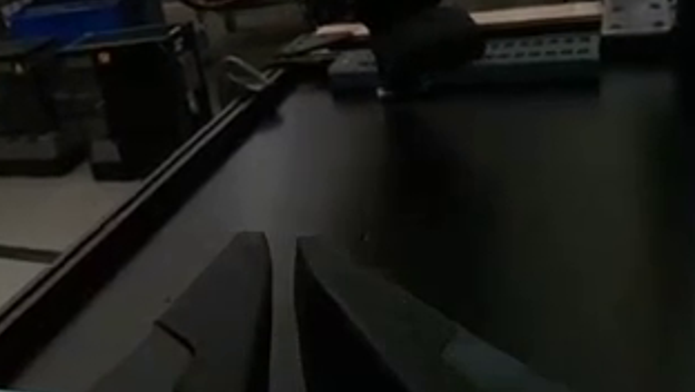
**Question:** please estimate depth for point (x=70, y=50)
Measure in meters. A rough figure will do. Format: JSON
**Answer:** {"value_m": 2.5}

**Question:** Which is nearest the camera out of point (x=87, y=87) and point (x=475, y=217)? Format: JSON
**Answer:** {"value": "point (x=475, y=217)"}

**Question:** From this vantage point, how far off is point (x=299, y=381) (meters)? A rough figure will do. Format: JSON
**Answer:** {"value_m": 0.3}

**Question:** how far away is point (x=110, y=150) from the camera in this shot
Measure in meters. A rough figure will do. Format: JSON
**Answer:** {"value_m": 2.6}

